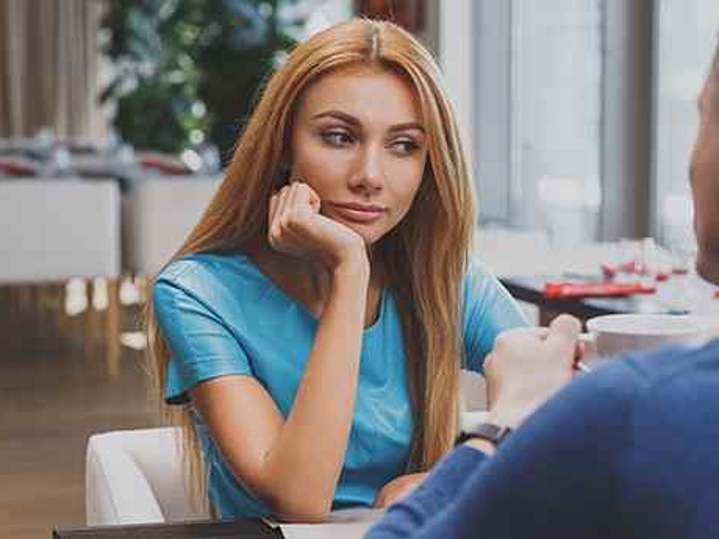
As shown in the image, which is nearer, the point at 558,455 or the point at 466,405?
the point at 558,455

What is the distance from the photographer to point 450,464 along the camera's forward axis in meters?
1.05

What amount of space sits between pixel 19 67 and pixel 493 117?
22.0ft

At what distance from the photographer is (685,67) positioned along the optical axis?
19.0 feet

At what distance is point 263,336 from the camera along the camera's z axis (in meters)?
1.92

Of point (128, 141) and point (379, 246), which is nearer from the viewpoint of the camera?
point (379, 246)

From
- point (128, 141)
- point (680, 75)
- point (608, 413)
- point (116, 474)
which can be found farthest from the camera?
point (128, 141)

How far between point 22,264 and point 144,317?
16.6 feet

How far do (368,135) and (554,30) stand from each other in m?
5.47

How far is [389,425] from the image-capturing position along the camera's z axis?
1932 millimetres

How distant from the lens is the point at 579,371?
1208 millimetres

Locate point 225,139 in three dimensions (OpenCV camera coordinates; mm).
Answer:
(-829, -805, 9706)

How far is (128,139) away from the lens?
10457 mm

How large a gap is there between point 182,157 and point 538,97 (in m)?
3.64

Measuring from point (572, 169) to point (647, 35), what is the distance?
3.15ft

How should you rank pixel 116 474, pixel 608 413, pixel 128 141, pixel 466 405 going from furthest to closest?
pixel 128 141, pixel 466 405, pixel 116 474, pixel 608 413

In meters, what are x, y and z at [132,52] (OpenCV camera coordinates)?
(-1.52, -1.45, 10.47)

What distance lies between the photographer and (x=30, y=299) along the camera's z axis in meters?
9.37

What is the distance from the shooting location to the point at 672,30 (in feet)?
19.2

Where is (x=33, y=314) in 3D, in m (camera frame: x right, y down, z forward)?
(-1.86, 0.26, 8.95)

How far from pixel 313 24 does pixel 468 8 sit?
2.10 metres

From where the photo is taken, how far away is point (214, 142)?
984 centimetres

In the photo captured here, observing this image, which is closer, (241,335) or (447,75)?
(241,335)
